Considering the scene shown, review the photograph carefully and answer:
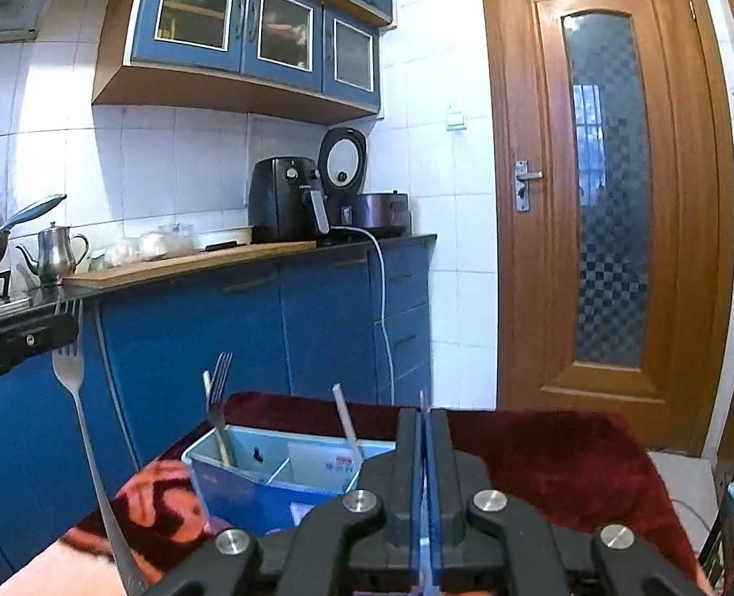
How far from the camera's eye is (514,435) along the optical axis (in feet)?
1.49

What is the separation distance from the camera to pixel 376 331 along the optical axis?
1366 mm

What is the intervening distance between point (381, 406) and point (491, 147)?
116.7 centimetres

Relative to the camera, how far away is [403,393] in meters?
1.53

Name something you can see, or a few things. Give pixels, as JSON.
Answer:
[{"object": "metal fork", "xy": [89, 448]}]

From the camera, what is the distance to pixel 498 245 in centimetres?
142.5

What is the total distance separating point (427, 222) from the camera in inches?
63.36

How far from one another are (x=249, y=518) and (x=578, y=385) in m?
1.39

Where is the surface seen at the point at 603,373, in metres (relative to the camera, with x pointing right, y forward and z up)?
(0.833, 1.269, -0.264)

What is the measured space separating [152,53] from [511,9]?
1.23 m

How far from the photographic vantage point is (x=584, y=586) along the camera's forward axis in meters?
0.06

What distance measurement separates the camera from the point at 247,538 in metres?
0.07

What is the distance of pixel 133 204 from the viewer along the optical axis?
1131mm

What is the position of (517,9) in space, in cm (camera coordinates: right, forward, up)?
(51.7, 118.1, 109.3)

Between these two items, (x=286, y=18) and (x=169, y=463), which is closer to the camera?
(x=169, y=463)

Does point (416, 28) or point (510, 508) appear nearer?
point (510, 508)

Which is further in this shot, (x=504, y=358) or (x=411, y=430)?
(x=504, y=358)

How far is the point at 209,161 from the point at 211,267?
0.71 metres
